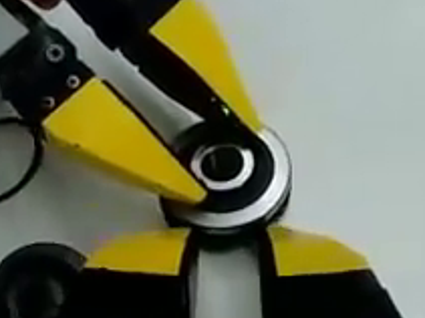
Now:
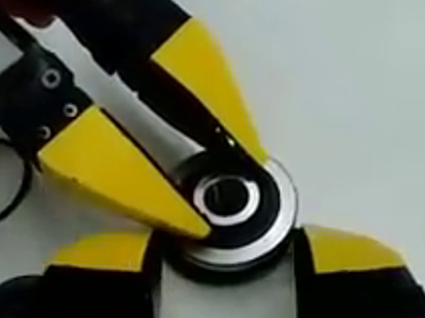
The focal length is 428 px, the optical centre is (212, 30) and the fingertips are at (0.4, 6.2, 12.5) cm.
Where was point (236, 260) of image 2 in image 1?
[230, 224]
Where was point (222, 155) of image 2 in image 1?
[219, 125]
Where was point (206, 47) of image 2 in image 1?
[202, 22]
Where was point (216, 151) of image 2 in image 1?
[213, 122]
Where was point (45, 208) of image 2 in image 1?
[55, 180]
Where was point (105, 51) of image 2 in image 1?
[107, 28]
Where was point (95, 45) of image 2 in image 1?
[98, 23]
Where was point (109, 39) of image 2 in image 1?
[111, 17]
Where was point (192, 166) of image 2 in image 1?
[190, 135]
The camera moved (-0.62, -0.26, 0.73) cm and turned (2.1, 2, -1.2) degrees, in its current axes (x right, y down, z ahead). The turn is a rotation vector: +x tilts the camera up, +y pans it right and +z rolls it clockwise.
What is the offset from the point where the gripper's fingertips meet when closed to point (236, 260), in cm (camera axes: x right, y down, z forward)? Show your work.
In image 1: (230, 224)
Lens distortion: large, but it has little effect on this depth
With the camera's turn undone = (230, 224) rotated by (-2.1, -2, 1.2) degrees = (211, 243)
Disparity in x = 211 − 236 = -25 px
Pixels from centre = 211 − 212 = -1 px
Depth = (focal length × move right − pixels from centre × move ahead) ÷ disparity = (428 × (-0.62) − (-1) × 0.73) ÷ (-25) = (-265.36 − (-0.73)) ÷ (-25) = -264.63 ÷ (-25) = 10.6 cm
Right of the camera ≈ 0.7 cm
Down from the camera ≈ 6.4 cm
Offset = (right, down, depth) − fingertips = (0.7, 6.4, 10.6) − (0.4, 6.2, 12.5) = (0.3, 0.2, -1.9) cm
Between the fingers? yes
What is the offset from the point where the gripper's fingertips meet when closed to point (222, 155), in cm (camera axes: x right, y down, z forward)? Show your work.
In image 1: (219, 125)
Lens distortion: small
With the camera's turn undone = (219, 125) rotated by (-2.1, -2, 1.2) degrees = (202, 142)
Disparity in x = 202 − 222 = -20 px
Pixels from centre = 202 − 212 = -10 px
Depth = (focal length × move right − pixels from centre × move ahead) ÷ disparity = (428 × (-0.62) − (-10) × 0.73) ÷ (-20) = (-265.36 − (-7.3)) ÷ (-20) = -258.06 ÷ (-20) = 12.9 cm
Right of the camera = (x − centre x) × depth ÷ focal length = (222 − 212) × 12.9 ÷ 428 = 0.3 cm
Down from the camera = (y − centre y) × depth ÷ focal length = (155 − 30) × 12.9 ÷ 428 = 3.8 cm
Offset = (right, down, depth) − fingertips = (0.3, 3.8, 12.9) − (0.4, 6.2, 12.5) = (-0.1, -2.4, 0.4) cm
Between the fingers? no
